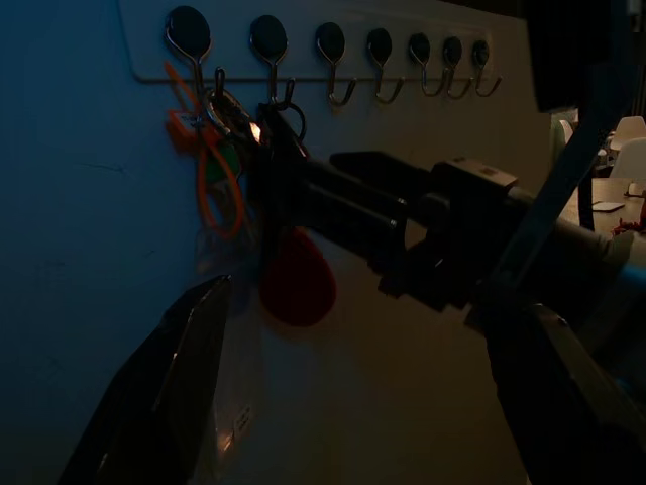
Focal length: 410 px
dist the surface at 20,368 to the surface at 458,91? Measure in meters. Looks like 0.274 meters.
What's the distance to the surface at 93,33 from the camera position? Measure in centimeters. Approximately 13.2 centimeters.
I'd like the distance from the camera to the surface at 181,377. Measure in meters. Depth: 0.074 meters.
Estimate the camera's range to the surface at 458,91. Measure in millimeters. The camera is 273 millimeters from the surface at 458,91.
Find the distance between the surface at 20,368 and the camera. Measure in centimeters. About 13.4 centimeters from the camera.
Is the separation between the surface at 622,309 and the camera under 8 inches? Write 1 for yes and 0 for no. 1
